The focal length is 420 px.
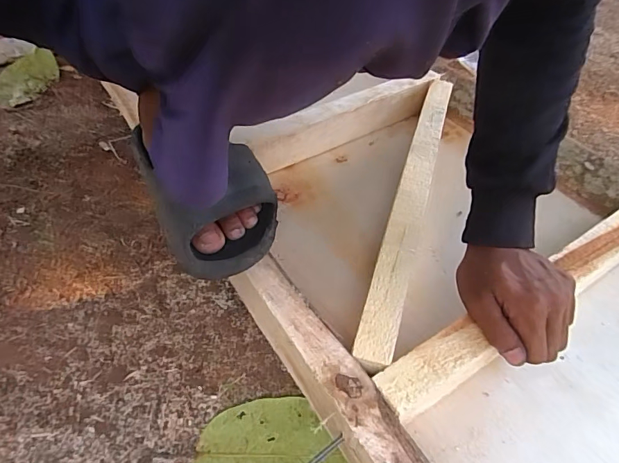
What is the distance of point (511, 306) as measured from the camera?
0.351 m

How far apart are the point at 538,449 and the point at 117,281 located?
1.533ft

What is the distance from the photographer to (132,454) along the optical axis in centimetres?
37.8

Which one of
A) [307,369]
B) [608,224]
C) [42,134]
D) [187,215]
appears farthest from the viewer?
[42,134]

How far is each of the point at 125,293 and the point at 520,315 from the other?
1.367 ft

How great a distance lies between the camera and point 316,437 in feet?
1.269

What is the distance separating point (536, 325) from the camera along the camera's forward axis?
1.130 ft

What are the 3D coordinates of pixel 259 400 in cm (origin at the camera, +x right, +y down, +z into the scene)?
(-4.9, 16.6, 41.2)

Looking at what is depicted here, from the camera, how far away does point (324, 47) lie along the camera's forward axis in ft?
0.496

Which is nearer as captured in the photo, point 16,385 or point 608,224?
point 16,385

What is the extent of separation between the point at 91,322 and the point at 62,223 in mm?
169

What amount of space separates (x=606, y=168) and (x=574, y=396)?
316 millimetres

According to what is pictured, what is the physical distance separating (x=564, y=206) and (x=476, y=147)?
256mm

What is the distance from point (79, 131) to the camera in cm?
70.0

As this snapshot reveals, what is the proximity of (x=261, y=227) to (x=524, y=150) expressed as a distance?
26.0cm

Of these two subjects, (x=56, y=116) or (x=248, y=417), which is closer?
(x=248, y=417)

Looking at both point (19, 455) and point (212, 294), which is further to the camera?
point (212, 294)

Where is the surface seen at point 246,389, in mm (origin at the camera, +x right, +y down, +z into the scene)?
(-63, 158, 420)

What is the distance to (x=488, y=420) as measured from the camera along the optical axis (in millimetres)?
378

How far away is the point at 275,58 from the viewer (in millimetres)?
157

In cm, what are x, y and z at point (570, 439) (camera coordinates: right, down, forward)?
(22.9, 18.3, 36.9)

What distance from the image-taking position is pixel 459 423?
37.6cm

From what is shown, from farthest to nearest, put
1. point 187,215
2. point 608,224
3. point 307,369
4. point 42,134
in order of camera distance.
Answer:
point 42,134 → point 608,224 → point 187,215 → point 307,369
